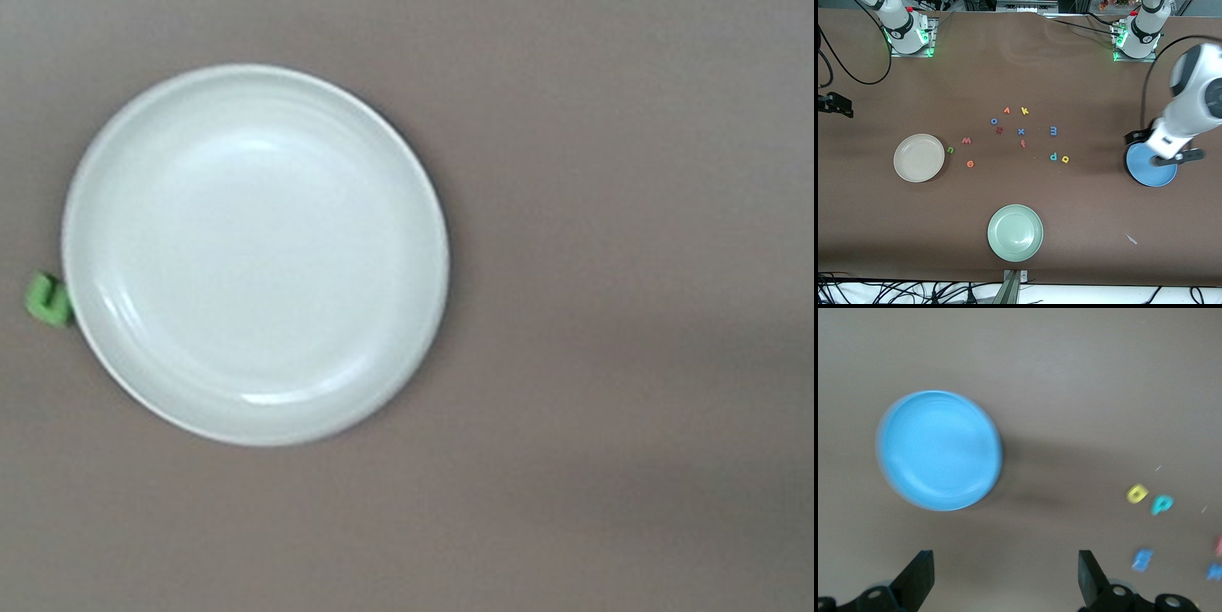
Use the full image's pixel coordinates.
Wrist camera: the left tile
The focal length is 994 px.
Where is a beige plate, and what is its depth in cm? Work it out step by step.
Pixel: (257, 255)
Endpoints: (62, 255), (449, 255)
Apparent size = 449 − 62 = 387 px
Physical size ≈ 20.1 cm
Depth = focal length × physical size ÷ apparent size = 994 × 20.1 ÷ 387 = 51.6 cm
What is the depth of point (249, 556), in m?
0.575
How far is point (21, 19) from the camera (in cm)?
51.3
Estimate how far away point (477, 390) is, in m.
0.547
